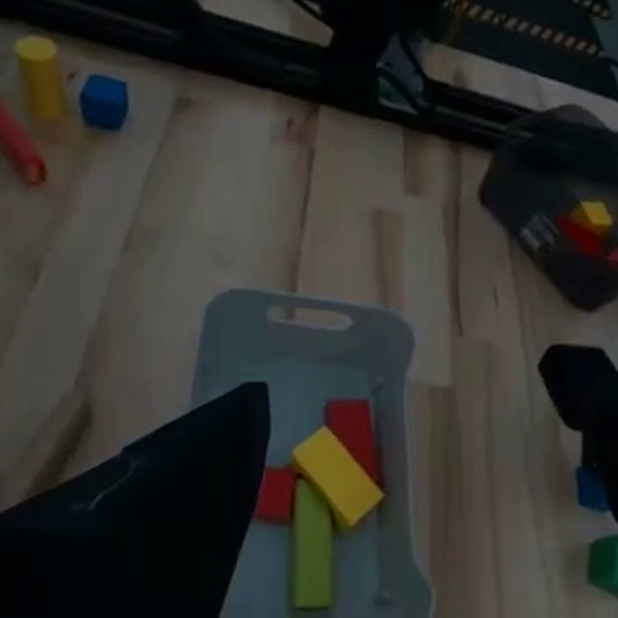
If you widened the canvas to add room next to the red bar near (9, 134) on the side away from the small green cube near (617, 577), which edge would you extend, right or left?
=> left
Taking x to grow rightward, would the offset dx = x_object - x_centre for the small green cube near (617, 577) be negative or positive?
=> positive
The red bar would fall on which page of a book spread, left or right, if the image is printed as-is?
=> left
